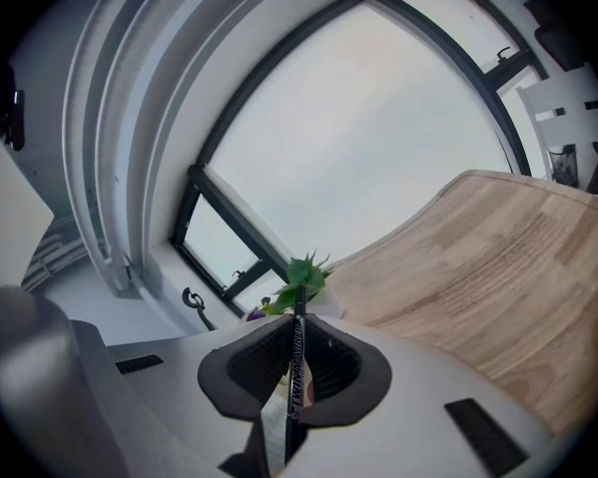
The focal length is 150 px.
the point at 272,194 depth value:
91.6 cm
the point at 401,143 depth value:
59.5 cm
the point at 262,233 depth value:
103.7 cm
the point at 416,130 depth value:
54.1 cm
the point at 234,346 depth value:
6.0 cm
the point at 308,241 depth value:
97.7 cm
